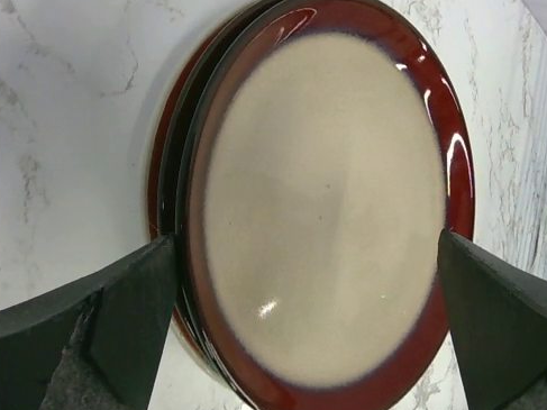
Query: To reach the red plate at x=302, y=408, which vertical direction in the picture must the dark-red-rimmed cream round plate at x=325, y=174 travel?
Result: down
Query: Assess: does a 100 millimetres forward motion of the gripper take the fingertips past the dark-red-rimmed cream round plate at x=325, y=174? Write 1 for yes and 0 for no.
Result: 1
